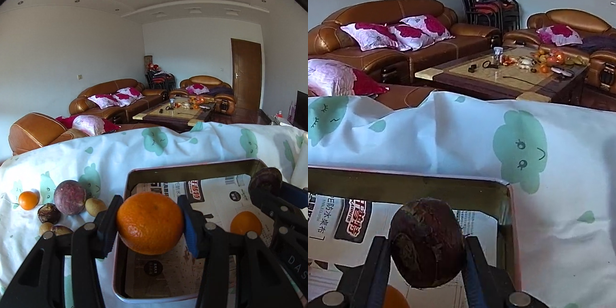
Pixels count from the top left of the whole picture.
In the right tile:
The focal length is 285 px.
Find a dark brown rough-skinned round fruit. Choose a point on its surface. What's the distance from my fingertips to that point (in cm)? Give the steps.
Where the fingertips would meet: at (425, 250), depth ≈ 12.9 cm
Dark brown rough-skinned round fruit: at (426, 243), depth ≈ 10.5 cm
Forward = object depth - fingertip depth = 10.5 - 12.9 = -2.4 cm
Right of the fingertips ≈ 0.0 cm
Down from the fingertips ≈ -1.0 cm
Straight-line distance = sqrt(forward^2 + right^2 + down^2) = sqrt((-2.4)^2 + 0.0^2 + (-1.0)^2) = 2.6 cm
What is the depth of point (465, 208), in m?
0.20
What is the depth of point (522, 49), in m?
2.14
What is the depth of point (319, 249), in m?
0.19
